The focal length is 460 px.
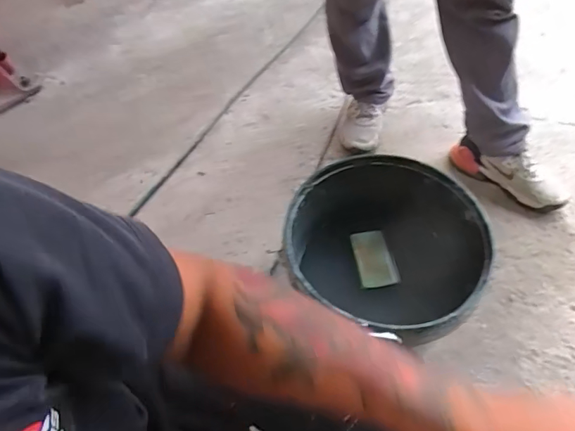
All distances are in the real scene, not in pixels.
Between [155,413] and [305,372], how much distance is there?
224mm

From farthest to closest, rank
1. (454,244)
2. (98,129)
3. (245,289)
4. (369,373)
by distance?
1. (98,129)
2. (454,244)
3. (245,289)
4. (369,373)

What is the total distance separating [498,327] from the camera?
3.002ft

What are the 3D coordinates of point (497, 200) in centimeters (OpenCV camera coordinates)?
(49.7, -3.7, 108.2)

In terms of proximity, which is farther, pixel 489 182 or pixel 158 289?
pixel 489 182

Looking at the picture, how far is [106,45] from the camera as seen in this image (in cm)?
143.0

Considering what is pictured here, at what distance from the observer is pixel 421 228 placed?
805mm

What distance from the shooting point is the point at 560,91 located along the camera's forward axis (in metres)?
1.29

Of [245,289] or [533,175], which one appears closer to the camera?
[245,289]

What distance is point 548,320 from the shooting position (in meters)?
0.92

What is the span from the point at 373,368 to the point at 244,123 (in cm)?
107.3

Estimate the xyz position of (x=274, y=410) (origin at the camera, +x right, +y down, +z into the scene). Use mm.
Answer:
(-12, 193, 459)

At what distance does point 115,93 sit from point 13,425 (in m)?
1.28

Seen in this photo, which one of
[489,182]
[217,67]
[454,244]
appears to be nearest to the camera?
[454,244]

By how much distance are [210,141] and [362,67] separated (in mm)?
439

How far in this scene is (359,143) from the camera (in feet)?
3.85

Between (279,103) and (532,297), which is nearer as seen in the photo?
(532,297)

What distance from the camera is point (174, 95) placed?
133.7 cm

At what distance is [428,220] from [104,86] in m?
1.03

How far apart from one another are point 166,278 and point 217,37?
4.296ft

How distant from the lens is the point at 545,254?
38.93 inches

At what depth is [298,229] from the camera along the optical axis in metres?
0.75

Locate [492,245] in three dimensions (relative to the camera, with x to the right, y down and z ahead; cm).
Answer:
(29.7, 4.3, 66.3)
